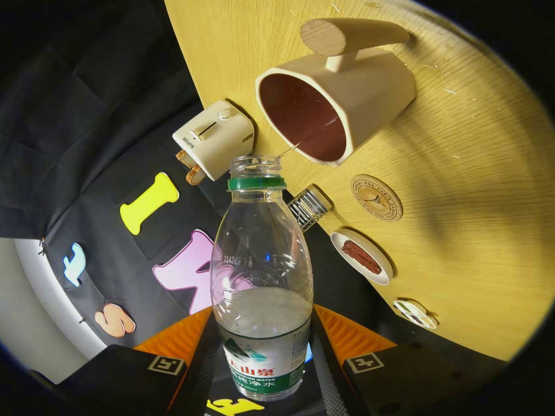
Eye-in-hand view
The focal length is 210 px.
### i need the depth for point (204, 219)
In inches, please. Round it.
29

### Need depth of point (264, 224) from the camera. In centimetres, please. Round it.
10

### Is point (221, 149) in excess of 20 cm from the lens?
Yes.

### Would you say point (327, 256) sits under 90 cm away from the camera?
Yes.

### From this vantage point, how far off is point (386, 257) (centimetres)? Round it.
41

